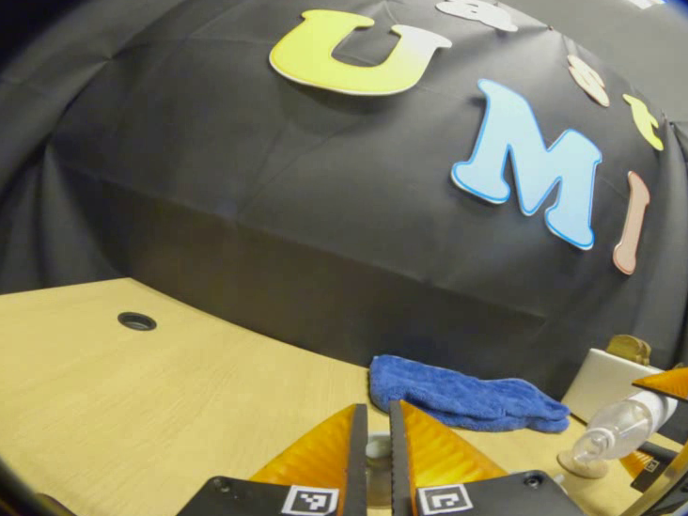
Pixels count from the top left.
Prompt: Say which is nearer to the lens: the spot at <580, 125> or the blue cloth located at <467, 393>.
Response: the blue cloth located at <467, 393>

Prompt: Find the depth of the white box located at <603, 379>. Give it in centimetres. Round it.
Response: approximately 37 cm

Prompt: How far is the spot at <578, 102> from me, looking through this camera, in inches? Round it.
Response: approximately 20 in

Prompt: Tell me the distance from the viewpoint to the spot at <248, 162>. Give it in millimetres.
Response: approximately 450 mm

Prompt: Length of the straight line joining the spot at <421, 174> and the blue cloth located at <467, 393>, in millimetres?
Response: approximately 398 mm

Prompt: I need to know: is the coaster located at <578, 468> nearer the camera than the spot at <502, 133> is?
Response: yes

